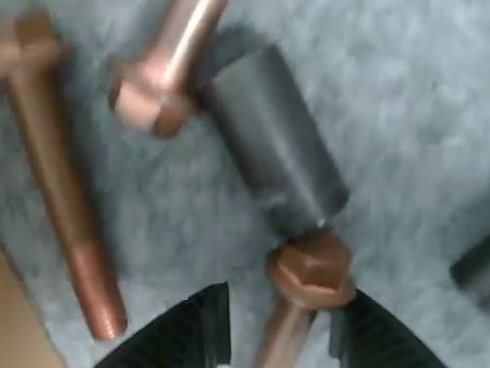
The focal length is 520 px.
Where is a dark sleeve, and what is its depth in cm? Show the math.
Location: (273, 143)
Opposite edges: (234, 62), (321, 226)
Apparent size = sqrt((321 - 234)**2 + (226 - 62)**2) = 186 px
Physical size ~ 3.5 cm
Depth = focal length * physical size / apparent size = 520 * 3.5 / 186 = 9.8 cm
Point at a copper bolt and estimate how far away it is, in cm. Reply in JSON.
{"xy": [276, 363], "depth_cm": 12.3}
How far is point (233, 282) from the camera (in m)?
0.13
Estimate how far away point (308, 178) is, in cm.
9.8
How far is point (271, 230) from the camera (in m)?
0.12
